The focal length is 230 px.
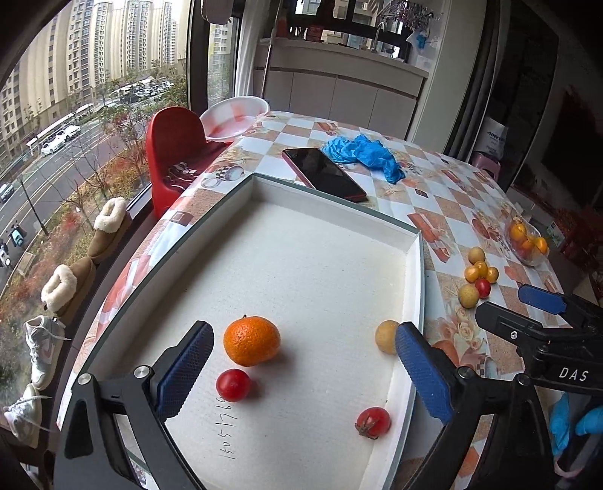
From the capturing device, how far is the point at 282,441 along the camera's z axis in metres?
0.118

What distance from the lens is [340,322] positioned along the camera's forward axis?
0.187 metres

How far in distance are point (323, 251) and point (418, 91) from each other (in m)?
1.635

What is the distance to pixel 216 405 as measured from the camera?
12.7 cm

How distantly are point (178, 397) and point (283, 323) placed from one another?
11.7cm

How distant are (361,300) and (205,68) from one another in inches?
53.23

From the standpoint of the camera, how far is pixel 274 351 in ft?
0.456

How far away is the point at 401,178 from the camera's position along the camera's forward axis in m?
0.391

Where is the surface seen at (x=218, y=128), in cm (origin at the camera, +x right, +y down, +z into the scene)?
(-48.0, -72.5, 110.0)

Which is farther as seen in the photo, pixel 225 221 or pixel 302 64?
pixel 302 64

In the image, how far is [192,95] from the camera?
925mm

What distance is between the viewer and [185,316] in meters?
0.167

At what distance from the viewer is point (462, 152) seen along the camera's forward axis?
4.190 ft

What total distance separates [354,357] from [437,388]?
10.9 cm

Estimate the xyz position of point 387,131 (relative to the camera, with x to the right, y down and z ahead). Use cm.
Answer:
(60.3, -91.1, 142.1)

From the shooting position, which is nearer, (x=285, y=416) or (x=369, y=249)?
(x=285, y=416)

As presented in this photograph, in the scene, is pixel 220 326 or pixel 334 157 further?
pixel 334 157

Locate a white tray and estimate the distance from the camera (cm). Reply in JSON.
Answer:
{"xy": [413, 287], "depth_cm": 20.1}
